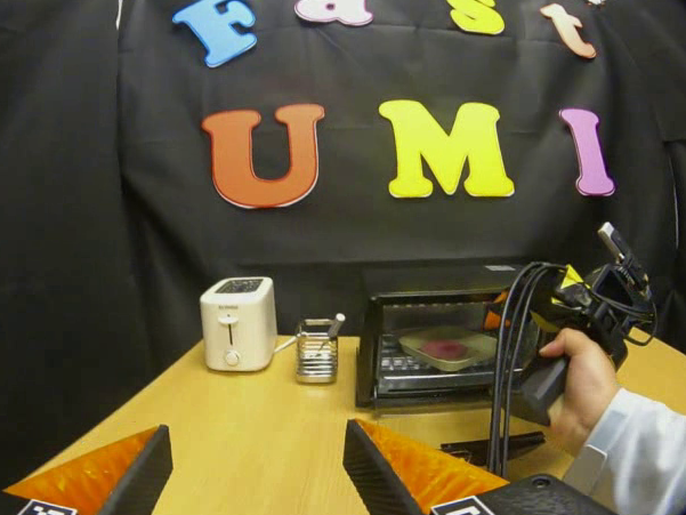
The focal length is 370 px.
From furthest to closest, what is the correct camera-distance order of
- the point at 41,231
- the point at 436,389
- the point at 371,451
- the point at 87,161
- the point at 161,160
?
the point at 161,160, the point at 87,161, the point at 41,231, the point at 436,389, the point at 371,451

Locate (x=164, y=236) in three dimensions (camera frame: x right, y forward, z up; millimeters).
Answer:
(-449, 847, 64)

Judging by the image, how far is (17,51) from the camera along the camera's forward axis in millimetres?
434

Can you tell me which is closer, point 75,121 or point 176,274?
point 75,121

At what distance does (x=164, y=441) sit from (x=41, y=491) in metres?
0.064

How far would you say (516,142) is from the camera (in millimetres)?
872

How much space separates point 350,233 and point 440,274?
325mm

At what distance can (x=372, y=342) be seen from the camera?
473 mm

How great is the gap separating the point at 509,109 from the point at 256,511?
1106mm

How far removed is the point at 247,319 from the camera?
0.585m

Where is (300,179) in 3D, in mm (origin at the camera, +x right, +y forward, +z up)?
(-95, 844, 209)

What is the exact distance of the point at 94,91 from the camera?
658 mm

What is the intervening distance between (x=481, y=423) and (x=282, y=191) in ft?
2.247

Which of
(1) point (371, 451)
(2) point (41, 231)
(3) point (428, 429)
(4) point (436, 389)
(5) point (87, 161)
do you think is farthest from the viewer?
(5) point (87, 161)

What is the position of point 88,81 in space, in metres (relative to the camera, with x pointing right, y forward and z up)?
(-0.587, 0.637, 0.515)

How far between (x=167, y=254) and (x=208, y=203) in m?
0.190

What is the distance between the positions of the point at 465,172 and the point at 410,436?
706mm

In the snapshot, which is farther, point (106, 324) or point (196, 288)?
point (196, 288)

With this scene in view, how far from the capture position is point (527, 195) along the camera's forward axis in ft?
2.822

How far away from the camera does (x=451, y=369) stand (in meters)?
0.524

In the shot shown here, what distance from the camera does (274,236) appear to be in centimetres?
84.9

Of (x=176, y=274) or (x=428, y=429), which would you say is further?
(x=176, y=274)

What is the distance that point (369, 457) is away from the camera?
0.114 meters
